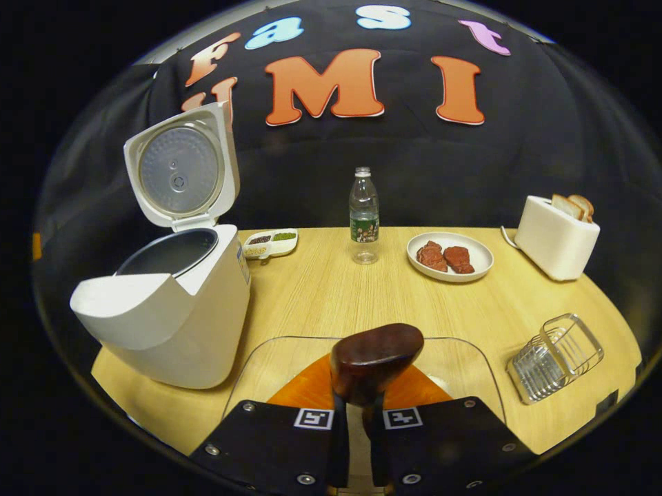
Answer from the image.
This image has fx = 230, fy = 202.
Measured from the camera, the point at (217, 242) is 30 cm away.
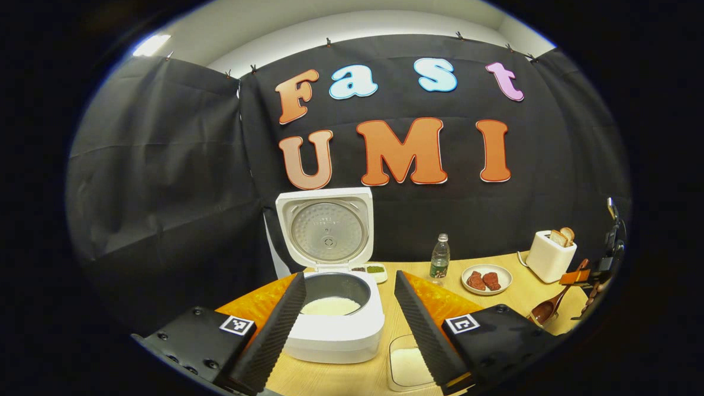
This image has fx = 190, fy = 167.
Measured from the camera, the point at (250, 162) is 107 cm away.
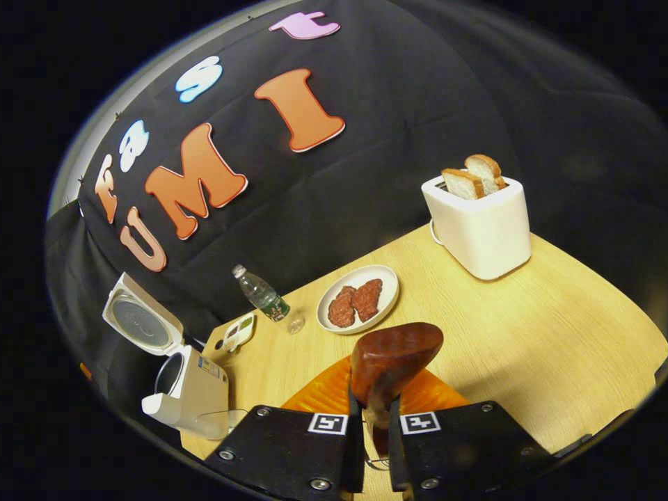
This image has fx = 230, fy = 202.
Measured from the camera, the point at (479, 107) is 45 cm away.
